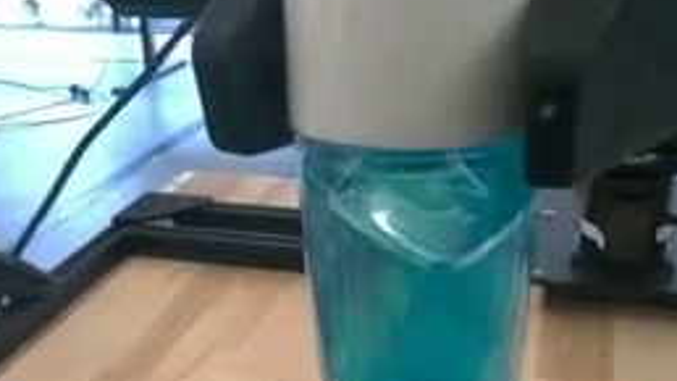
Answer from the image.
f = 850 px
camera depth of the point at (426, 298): 0.069 m
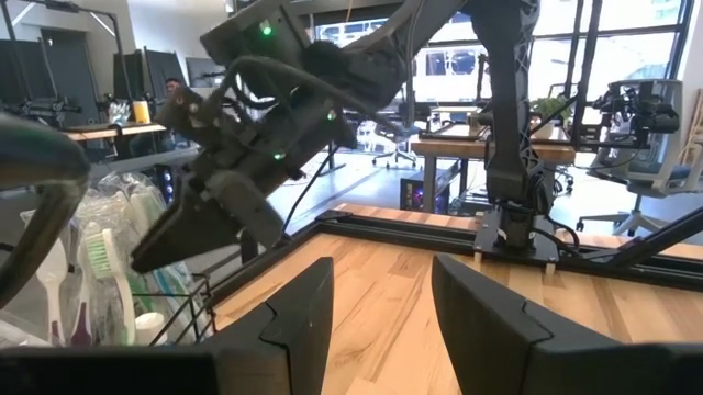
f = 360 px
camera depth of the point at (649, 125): 1.451 m
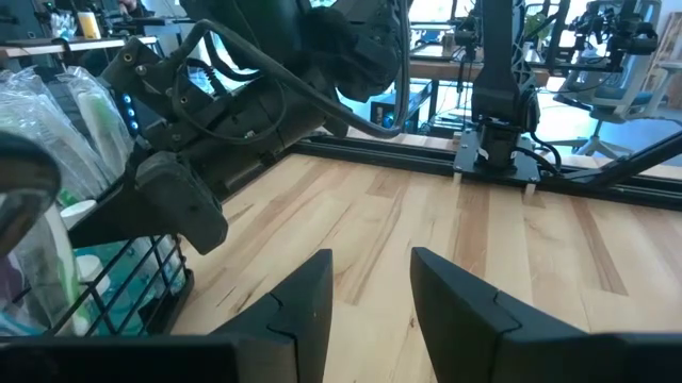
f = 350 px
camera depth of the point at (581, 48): 2.083 m
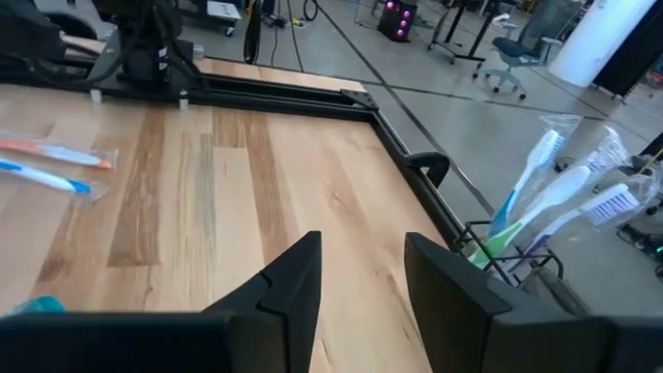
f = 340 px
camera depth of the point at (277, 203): 0.389 m
